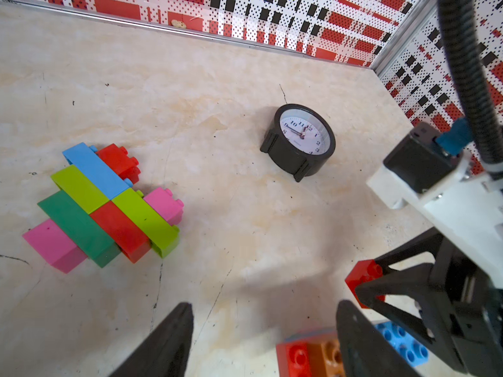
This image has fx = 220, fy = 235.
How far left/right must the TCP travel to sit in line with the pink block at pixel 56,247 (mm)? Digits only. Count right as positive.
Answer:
-159
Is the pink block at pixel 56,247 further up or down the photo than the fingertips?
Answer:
up
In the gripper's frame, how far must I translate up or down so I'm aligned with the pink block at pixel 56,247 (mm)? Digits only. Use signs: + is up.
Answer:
-24
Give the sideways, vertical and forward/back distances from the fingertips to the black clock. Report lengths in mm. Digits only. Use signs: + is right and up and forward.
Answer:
+56, +3, +267
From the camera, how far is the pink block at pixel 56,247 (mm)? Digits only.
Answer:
166
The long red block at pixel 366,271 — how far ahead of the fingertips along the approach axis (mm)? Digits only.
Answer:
91
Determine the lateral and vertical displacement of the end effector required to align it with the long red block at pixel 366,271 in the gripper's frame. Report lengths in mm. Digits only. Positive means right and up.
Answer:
+99, -72
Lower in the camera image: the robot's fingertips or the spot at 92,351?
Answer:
the spot at 92,351
